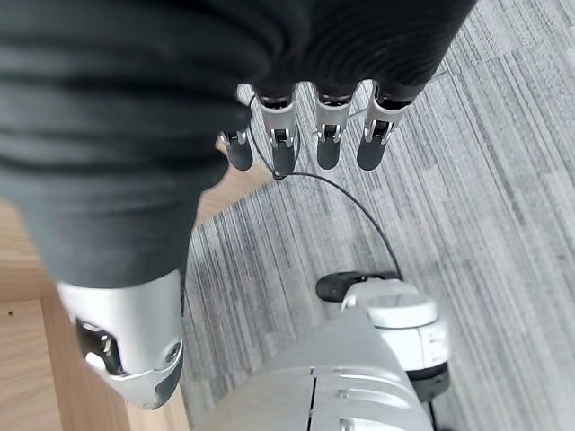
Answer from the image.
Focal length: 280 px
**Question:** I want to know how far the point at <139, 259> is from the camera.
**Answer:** Roughly 0.061 meters

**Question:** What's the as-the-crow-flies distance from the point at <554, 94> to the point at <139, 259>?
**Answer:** Roughly 0.766 meters

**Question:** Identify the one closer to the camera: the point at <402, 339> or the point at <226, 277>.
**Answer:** The point at <402, 339>

